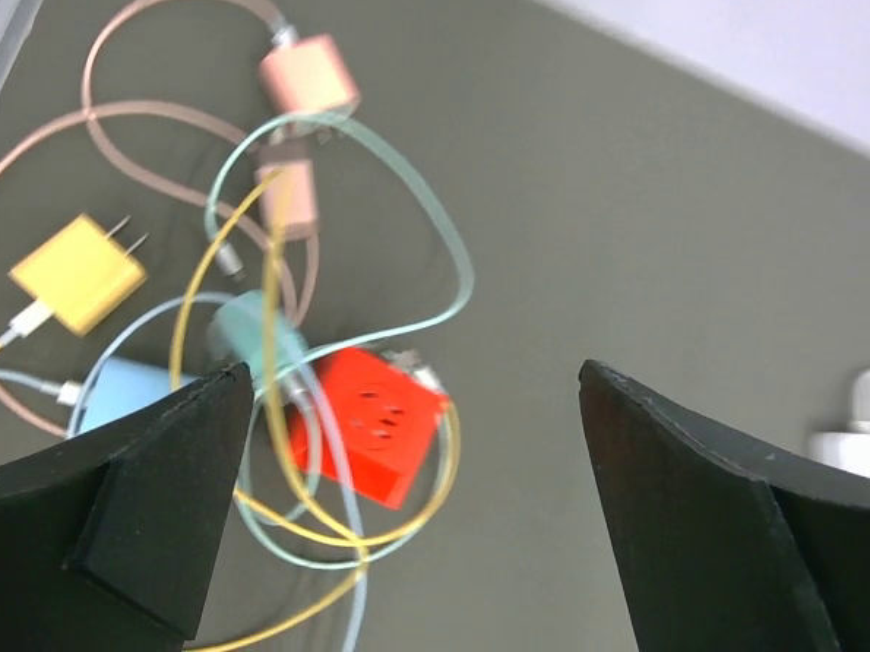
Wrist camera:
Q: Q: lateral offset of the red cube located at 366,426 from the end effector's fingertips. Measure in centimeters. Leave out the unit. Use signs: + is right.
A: -2.2
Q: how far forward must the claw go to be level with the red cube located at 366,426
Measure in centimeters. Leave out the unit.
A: 4.5
